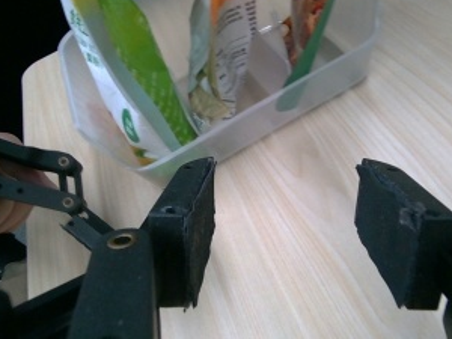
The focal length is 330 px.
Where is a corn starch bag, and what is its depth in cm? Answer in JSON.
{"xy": [225, 11], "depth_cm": 23.5}
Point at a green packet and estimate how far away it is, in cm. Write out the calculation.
Position in the image: (161, 124)
Edges: (93, 74), (157, 46)
Size in the image = √((157 − 93)² + (74 − 46)²) = 70 px
Real size ≈ 5.0 cm
Depth = focal length × real size / size in the image = 330 × 5.0 / 70 = 23.6 cm
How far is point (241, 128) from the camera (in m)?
0.253
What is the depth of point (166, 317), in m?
0.228
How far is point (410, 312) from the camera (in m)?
0.194
